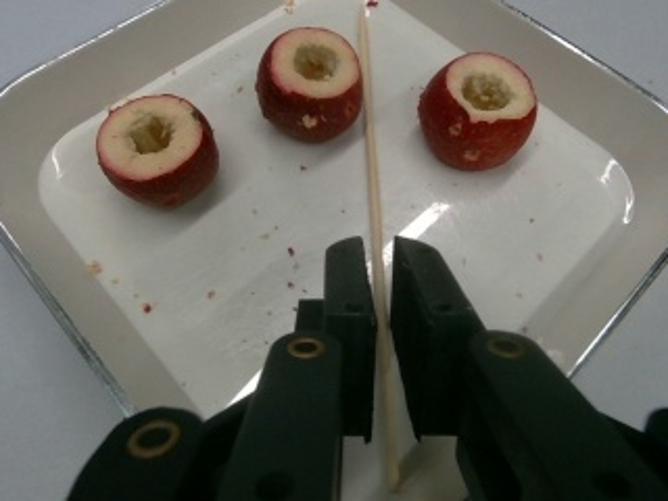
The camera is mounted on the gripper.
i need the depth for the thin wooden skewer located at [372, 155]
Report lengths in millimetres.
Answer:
132
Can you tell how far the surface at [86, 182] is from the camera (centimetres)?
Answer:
12.7
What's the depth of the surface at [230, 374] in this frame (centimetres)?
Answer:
10.5
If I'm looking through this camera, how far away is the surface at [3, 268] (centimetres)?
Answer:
11.8
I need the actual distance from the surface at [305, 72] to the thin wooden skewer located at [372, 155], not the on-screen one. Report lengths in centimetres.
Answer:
3.0
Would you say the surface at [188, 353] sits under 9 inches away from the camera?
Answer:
yes
